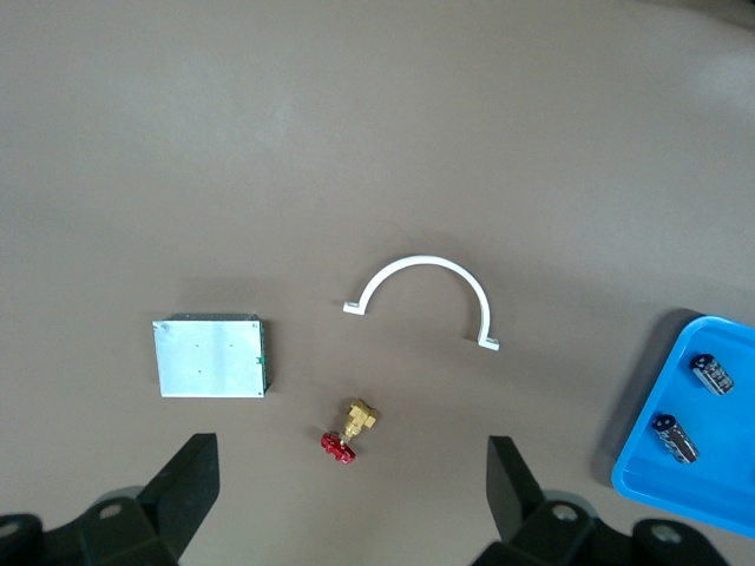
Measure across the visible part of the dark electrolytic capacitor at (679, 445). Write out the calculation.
True size ≈ 6.9 cm
Endpoints: (658, 416), (692, 461)
Apparent size = √((692 − 658)² + (461 − 416)²) = 56 px
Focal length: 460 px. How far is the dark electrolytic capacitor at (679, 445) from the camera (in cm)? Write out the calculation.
Distance = focal length × true size ÷ apparent size = 460 × 6.9 ÷ 56 = 56.7 cm
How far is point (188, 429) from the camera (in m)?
0.616
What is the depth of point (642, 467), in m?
0.621
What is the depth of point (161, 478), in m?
0.120
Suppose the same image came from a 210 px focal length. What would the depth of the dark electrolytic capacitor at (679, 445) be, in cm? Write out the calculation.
Distance = focal length × true size ÷ apparent size = 210 × 6.9 ÷ 56 = 25.9 cm
